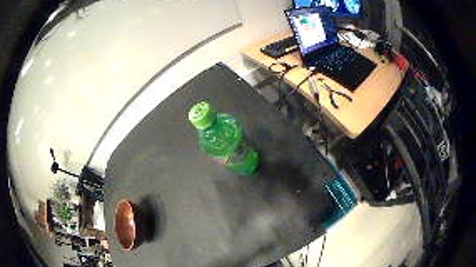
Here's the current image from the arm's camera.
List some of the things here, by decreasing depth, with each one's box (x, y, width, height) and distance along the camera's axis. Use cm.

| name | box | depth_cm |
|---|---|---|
| black keyboard | [261, 37, 36, 21] | 50.3 |
| green plastic bottle | [189, 102, 70, 73] | 16.5 |

